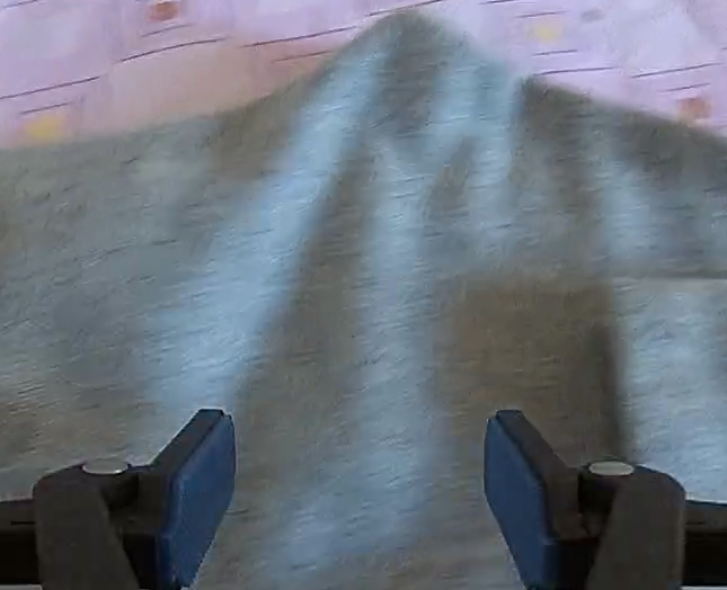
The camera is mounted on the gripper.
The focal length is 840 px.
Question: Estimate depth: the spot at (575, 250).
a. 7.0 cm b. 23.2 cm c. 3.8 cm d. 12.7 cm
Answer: b

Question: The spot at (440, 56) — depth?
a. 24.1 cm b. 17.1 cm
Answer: a

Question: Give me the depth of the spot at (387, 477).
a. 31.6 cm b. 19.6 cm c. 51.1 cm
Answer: b

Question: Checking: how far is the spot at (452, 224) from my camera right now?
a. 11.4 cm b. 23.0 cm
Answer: b

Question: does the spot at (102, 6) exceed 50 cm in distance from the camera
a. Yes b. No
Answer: b

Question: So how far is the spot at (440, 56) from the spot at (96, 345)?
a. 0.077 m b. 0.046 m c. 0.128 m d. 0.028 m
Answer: c

